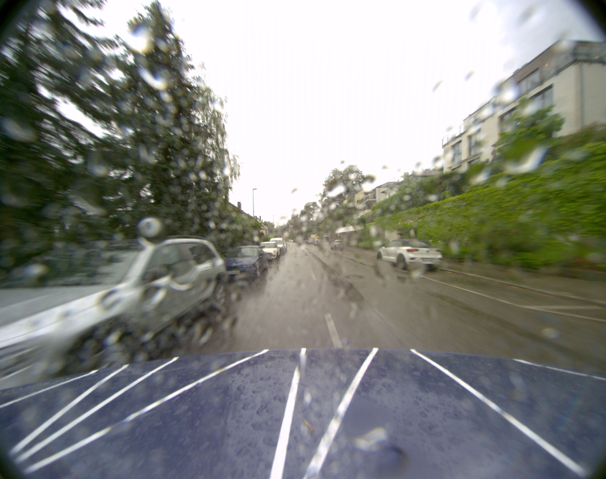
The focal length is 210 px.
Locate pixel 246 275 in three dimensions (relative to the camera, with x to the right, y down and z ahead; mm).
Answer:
(-2196, 1295, 8097)

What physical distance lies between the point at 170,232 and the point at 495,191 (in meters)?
17.3

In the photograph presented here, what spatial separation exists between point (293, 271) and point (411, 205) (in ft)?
51.2

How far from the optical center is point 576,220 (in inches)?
322

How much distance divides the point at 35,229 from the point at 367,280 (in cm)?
1024

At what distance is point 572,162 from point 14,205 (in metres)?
18.0

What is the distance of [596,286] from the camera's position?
629 centimetres

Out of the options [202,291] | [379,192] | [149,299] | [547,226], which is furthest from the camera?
[379,192]

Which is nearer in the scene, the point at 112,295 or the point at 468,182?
the point at 112,295

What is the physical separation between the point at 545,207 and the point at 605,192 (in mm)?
1809

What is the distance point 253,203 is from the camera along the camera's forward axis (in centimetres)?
2944

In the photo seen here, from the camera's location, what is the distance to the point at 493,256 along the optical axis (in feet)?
32.3

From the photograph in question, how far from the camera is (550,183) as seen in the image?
29.5ft

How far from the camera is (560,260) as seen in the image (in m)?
7.20

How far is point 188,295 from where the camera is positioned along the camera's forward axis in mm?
3549

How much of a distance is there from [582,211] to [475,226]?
16.6ft

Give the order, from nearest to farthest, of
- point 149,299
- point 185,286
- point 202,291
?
point 149,299 < point 185,286 < point 202,291

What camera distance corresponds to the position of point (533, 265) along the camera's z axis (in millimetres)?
8060

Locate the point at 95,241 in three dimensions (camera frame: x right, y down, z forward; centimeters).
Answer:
(-607, 0, 620)

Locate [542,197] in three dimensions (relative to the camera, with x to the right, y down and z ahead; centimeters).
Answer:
(1033, -194, 923)

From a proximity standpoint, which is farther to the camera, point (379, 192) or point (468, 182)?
point (379, 192)

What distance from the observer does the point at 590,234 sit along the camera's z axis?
7817 millimetres

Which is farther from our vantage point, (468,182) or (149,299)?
(468,182)
